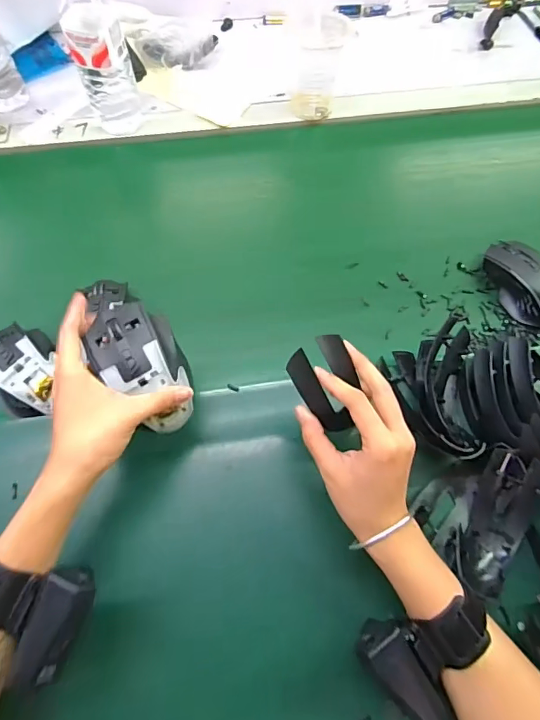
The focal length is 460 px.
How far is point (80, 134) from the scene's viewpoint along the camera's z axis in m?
0.625

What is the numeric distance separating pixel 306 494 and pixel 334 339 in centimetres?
16.0

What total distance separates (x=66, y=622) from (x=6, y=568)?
5.7 cm

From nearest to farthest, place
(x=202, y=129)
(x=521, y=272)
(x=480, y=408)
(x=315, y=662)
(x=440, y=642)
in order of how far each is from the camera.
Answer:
(x=440, y=642)
(x=315, y=662)
(x=480, y=408)
(x=521, y=272)
(x=202, y=129)

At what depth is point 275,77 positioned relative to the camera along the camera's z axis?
679mm

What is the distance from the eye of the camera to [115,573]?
434 mm

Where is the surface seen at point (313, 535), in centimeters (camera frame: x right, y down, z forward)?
(3.9, 14.8, 43.9)

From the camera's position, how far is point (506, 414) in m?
0.438

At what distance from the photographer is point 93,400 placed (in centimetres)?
36.6

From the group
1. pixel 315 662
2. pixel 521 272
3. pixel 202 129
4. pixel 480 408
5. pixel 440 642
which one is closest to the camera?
pixel 440 642

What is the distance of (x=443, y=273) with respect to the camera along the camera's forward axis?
0.551 meters

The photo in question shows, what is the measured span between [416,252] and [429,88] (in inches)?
13.42

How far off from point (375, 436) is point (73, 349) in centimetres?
24.9

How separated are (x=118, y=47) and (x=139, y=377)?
0.434 meters

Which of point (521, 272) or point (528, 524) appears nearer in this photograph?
point (528, 524)

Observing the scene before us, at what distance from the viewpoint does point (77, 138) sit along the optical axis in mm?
621

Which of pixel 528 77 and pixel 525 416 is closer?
pixel 525 416

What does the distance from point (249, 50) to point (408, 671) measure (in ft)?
2.714

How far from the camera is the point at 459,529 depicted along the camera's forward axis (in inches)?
16.96

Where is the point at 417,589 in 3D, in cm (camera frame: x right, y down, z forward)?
(10.9, 16.3, 37.2)

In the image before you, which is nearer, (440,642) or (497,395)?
(440,642)

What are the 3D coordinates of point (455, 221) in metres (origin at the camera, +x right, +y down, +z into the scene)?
(0.256, -0.200, 0.613)

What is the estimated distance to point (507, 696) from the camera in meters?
0.360
